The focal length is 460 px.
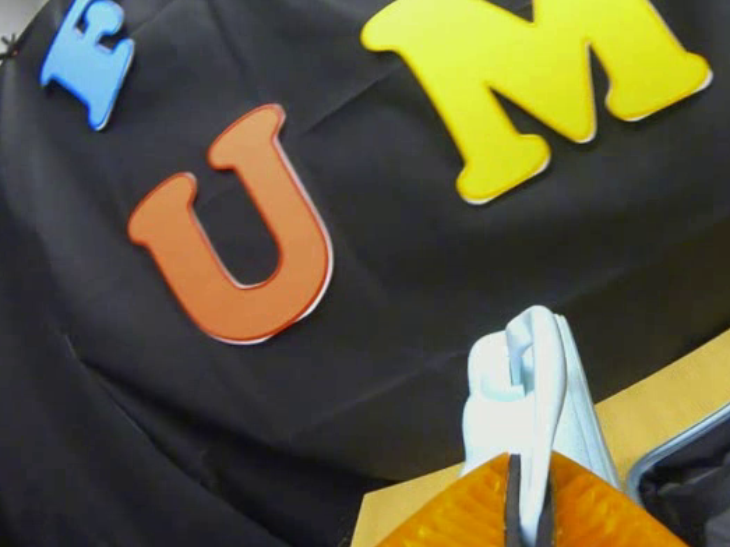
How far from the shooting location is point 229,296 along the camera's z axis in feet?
1.86

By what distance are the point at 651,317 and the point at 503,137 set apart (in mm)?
290

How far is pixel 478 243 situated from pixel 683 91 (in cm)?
29.9

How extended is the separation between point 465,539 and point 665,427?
1.412 ft

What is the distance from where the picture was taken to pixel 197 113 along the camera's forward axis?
0.52m

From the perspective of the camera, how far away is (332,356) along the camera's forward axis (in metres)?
0.55

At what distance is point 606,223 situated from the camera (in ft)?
1.34

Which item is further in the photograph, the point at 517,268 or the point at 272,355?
the point at 272,355

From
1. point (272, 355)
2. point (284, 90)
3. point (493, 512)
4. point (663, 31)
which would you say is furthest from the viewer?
point (272, 355)

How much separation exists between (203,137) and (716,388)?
0.71 meters

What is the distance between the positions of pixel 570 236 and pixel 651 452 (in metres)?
0.26

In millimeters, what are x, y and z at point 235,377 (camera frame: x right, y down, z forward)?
(-195, 162, 604)

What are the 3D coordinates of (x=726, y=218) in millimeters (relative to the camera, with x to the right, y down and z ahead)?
(394, -72, 367)

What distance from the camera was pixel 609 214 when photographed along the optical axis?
0.41 metres

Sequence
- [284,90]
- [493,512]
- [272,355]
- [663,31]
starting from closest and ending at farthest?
[493,512], [663,31], [284,90], [272,355]

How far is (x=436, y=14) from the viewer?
15.76 inches

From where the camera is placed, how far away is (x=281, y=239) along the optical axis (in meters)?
0.52

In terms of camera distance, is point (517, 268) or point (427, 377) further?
point (427, 377)

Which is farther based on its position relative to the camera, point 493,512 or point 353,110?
point 353,110

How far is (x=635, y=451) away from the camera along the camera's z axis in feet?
1.22

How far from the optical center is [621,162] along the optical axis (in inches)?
15.18

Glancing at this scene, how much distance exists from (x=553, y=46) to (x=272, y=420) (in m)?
0.64

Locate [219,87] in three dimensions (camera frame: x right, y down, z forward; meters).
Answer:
(-0.207, -0.254, 0.502)
